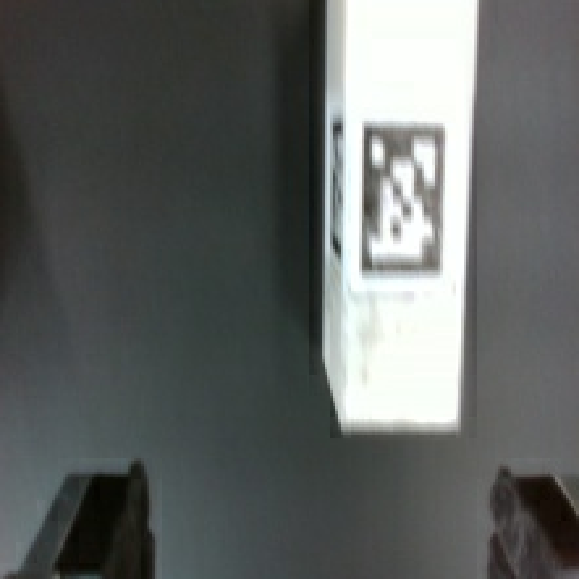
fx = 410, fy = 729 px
In this image, the depth of the surface at (548, 64) is roughly 5.1 in.
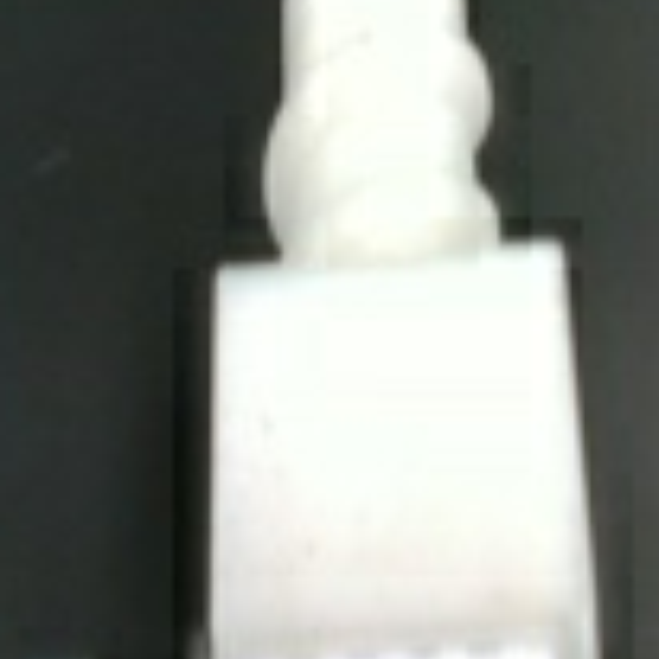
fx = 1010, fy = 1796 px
In this image, the depth of the surface at (188, 92) is roughly 6.3 in.
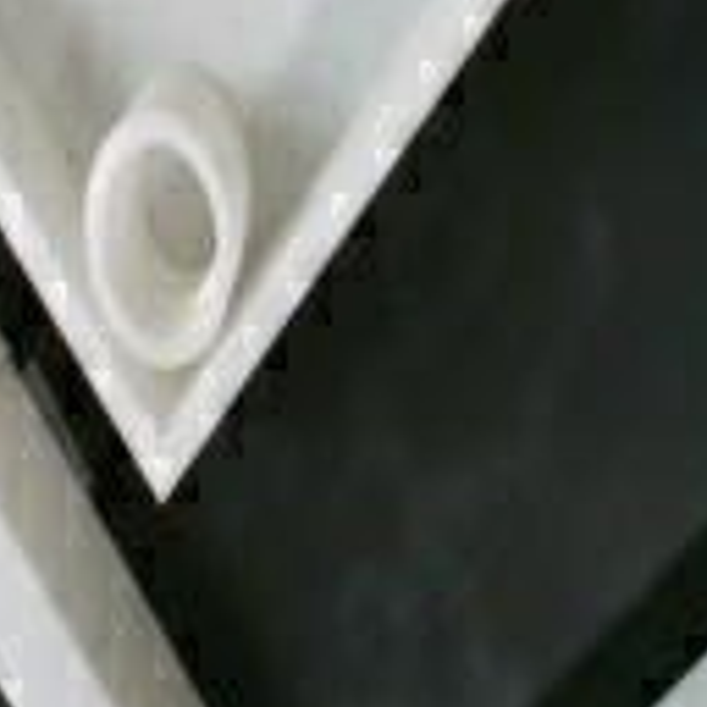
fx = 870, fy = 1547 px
In this image, the depth of the surface at (173, 118) is roughly 7.3 in.
